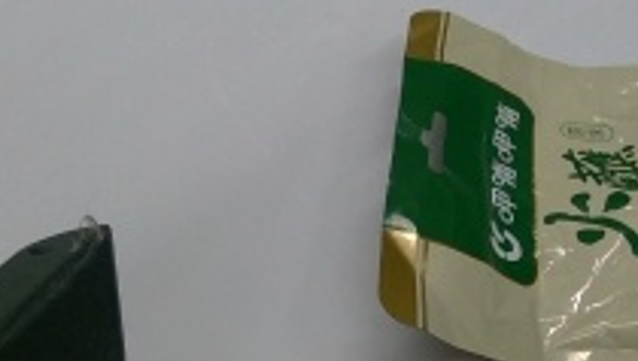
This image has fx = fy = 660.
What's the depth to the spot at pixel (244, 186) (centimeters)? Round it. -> Somewhere near 22 centimeters.
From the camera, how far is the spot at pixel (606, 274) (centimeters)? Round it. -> 18 centimeters.
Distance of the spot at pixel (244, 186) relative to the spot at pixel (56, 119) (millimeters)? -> Straight line: 83 millimeters.
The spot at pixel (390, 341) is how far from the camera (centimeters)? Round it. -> Roughly 18 centimeters.
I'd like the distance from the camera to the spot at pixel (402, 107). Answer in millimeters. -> That's 201 millimeters.
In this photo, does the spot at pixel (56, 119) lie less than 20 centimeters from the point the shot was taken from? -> no
